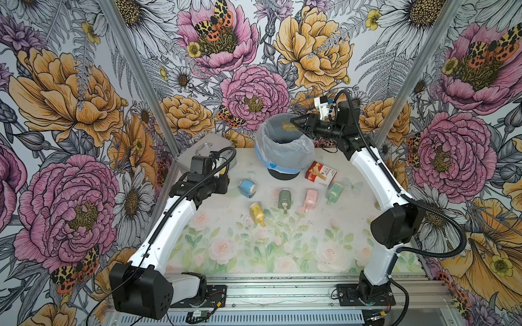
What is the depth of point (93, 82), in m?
0.677
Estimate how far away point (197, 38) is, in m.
0.824
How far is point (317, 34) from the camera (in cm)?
81.6
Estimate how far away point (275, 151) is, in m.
0.911
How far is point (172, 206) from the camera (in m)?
0.495
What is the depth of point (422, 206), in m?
0.485
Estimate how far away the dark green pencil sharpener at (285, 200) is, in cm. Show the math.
Real span: about 11.6 cm
Edges: (285, 188), (285, 213)
Apparent span = 213 - 188 = 25 px
Focal length: about 210 px
Distance = focal length * real span / apparent span = 210 * 11.6 / 25 = 97.4 cm
